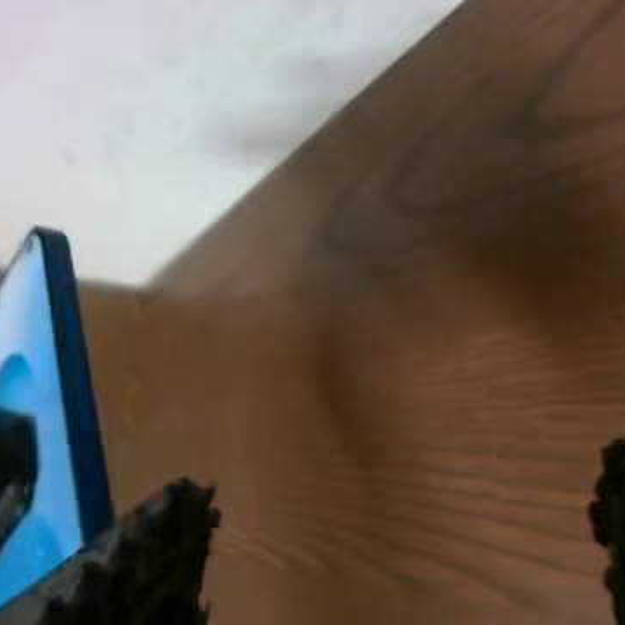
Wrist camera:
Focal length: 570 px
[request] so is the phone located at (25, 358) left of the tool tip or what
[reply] yes
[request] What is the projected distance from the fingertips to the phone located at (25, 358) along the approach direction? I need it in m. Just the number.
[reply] 0.063
